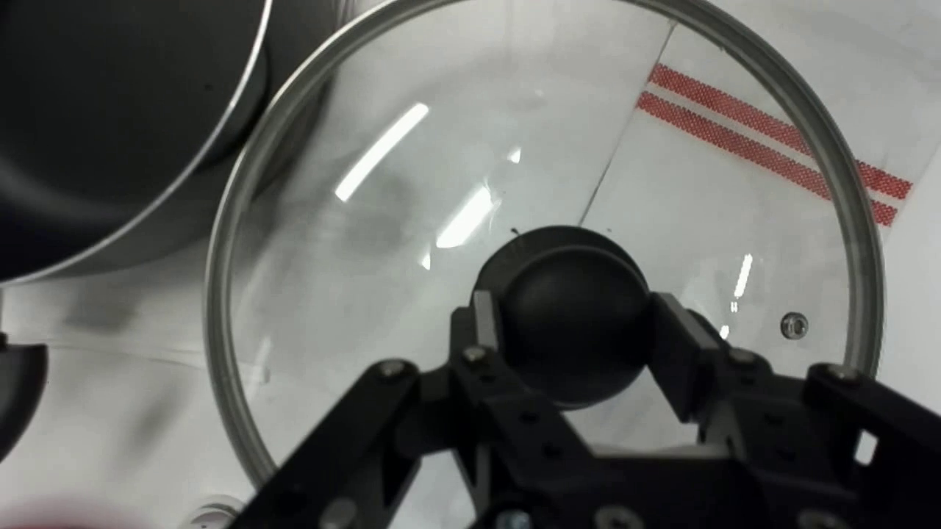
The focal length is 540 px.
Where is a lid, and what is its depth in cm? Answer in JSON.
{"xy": [603, 118], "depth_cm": 27.4}
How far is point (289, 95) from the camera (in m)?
0.202
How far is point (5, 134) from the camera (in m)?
0.277
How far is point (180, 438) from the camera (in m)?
0.293
